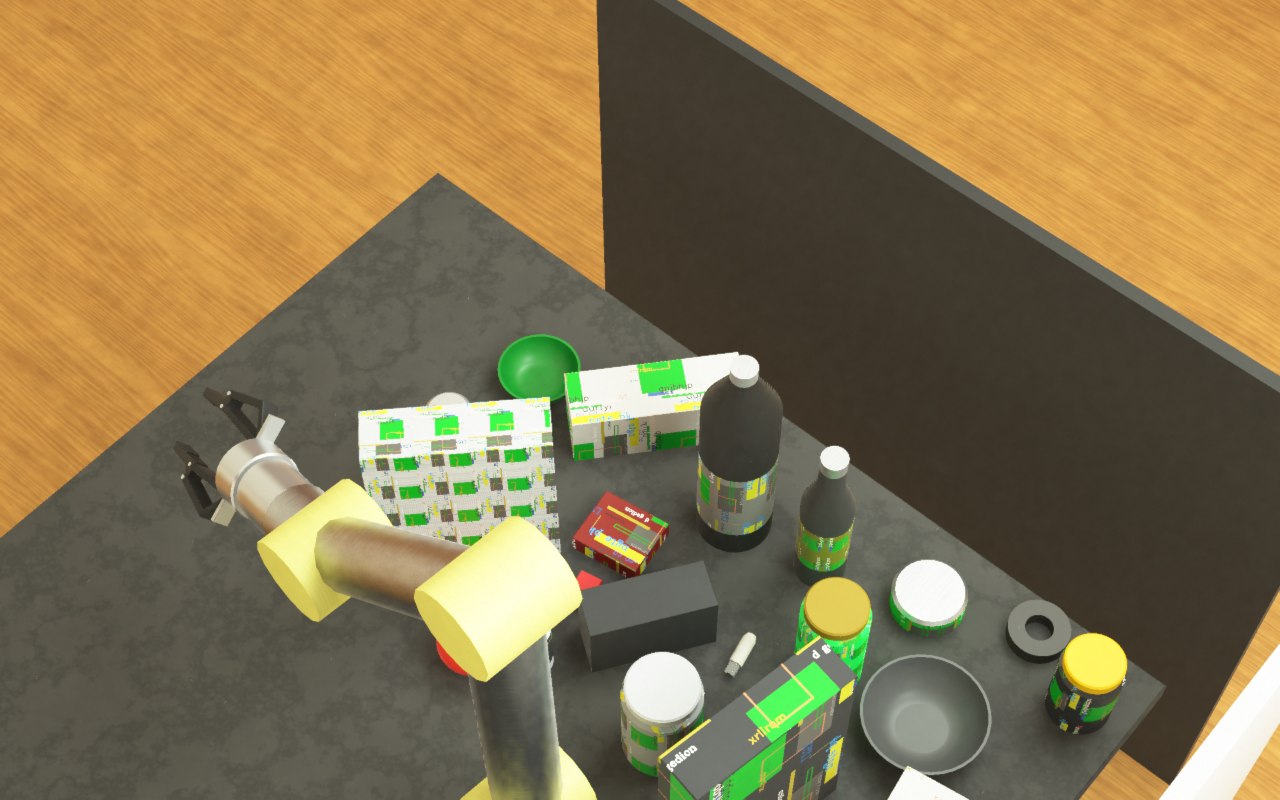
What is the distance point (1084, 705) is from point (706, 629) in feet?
1.348

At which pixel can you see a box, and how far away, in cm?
(620, 535), 230.1 cm

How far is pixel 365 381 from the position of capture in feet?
8.033

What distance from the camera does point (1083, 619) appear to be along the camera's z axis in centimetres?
291.0

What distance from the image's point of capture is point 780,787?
201.0 cm

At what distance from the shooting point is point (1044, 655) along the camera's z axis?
2.222 metres

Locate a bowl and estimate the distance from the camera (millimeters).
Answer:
(925, 714), 2200 millimeters

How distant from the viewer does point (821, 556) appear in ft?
7.310

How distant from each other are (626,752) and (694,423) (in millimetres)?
407

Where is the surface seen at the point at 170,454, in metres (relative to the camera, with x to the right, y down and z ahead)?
(-0.555, 0.064, 2.392)

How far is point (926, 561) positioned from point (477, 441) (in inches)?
21.76

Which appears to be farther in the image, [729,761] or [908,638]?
[908,638]

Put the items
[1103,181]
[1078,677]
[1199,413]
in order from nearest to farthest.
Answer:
[1078,677], [1199,413], [1103,181]

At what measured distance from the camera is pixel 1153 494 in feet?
8.479

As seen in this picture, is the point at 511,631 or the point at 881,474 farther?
the point at 881,474

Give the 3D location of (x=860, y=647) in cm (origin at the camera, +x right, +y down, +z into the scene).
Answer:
(23.2, 26.0, 212.6)

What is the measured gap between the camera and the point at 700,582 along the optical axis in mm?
2195

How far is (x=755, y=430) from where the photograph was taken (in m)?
2.117

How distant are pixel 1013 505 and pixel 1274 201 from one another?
3.840 feet
